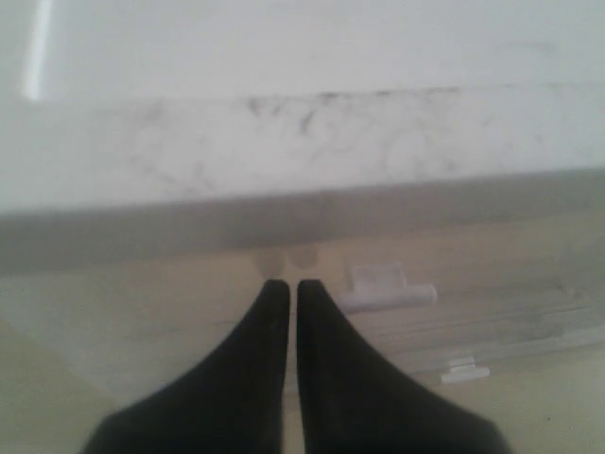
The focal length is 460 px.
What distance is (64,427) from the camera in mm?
260

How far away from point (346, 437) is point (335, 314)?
4.4cm

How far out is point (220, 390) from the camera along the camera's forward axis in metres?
0.07

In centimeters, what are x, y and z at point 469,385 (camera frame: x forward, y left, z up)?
(29.5, -10.6, -11.3)

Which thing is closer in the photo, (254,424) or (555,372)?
(254,424)

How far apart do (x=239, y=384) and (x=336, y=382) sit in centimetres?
1.4

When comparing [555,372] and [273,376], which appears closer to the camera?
[273,376]

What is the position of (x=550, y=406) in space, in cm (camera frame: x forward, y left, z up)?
(29.4, -15.6, -12.5)

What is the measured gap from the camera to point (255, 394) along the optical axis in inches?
2.55

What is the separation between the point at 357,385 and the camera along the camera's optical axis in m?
0.07

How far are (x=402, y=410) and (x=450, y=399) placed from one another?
261 millimetres

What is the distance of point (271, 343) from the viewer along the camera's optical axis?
8.4 cm

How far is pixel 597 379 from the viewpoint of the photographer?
30.5 cm

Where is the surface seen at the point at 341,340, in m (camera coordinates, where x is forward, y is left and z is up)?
(0.085, -0.007, -0.025)

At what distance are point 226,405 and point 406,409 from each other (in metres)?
0.02

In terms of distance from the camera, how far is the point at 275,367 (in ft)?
0.25

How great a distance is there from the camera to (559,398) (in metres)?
0.30

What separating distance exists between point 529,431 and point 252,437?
29.7 cm

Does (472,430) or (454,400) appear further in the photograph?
(454,400)

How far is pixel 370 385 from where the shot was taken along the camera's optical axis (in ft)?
0.23

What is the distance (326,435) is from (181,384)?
25 mm
